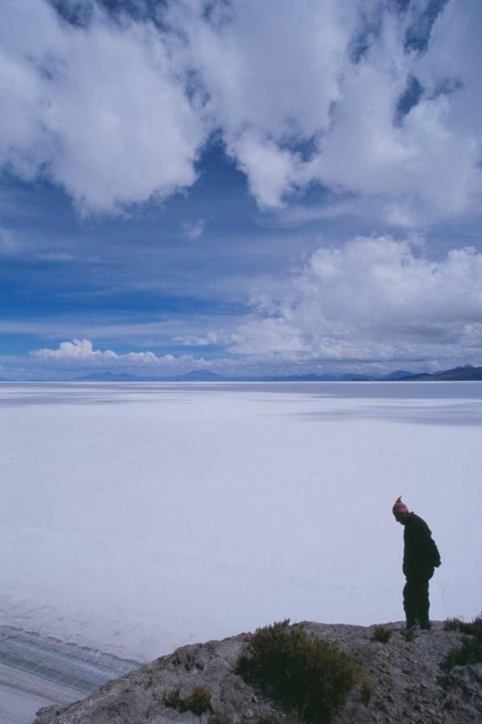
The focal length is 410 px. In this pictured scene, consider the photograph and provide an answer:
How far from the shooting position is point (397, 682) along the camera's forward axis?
11.1ft

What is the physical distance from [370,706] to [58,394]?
6672cm

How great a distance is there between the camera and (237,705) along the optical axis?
3.16 meters

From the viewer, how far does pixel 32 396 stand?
189 ft

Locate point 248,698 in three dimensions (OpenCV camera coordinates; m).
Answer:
(0.06, 2.66, 3.22)

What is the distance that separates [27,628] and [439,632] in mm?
4536

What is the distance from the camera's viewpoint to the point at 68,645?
4.46 meters

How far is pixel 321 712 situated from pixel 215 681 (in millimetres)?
853

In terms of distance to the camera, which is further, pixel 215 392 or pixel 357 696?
pixel 215 392

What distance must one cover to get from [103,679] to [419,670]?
2915 mm

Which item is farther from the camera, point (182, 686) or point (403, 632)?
point (403, 632)

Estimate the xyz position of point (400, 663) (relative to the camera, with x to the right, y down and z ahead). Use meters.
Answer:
(1.40, 2.65, 3.57)

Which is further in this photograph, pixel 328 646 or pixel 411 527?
pixel 411 527

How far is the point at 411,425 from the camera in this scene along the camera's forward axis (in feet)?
69.2

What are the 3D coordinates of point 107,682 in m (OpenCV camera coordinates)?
(-1.25, 2.99, 3.80)

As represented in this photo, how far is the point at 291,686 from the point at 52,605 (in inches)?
138

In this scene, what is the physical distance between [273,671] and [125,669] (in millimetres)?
1639

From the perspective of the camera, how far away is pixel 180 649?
3.72 metres

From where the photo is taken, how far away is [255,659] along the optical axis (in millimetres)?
3520

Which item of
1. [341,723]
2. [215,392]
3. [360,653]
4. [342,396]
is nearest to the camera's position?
[341,723]

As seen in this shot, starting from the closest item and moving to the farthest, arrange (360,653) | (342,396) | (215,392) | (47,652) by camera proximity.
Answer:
(360,653), (47,652), (342,396), (215,392)

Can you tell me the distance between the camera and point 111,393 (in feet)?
239

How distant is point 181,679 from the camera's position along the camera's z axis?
338cm
